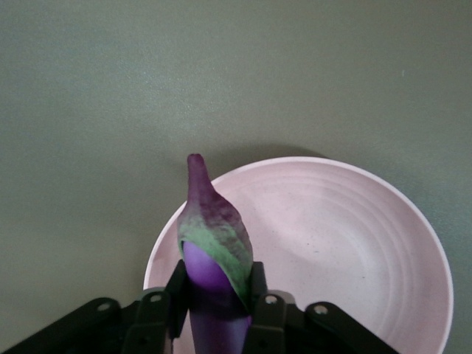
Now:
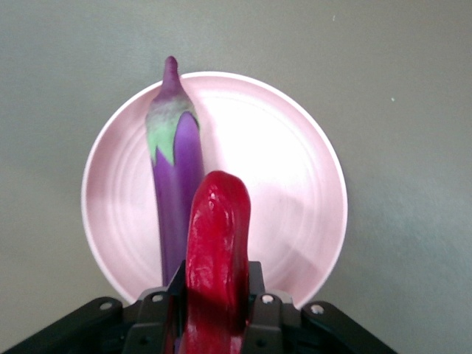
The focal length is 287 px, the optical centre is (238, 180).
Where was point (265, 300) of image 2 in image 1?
on the gripper
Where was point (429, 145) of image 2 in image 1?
out of view
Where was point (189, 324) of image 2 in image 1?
moved
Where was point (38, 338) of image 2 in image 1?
on the gripper
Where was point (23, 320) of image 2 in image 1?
out of view
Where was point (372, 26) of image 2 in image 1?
[447, 79]
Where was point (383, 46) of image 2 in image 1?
[460, 99]
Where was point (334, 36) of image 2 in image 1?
[405, 94]
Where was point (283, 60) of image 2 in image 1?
[351, 126]
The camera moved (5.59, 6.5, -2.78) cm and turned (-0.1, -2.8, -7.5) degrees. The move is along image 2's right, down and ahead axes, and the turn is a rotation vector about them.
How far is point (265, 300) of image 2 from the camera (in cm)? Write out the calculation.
Same point in image 1: it moves with the camera, so can't triangulate
Depth: about 11.7 cm
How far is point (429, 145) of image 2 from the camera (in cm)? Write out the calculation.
Same point in image 1: out of view, so can't triangulate
Depth: about 21.5 cm
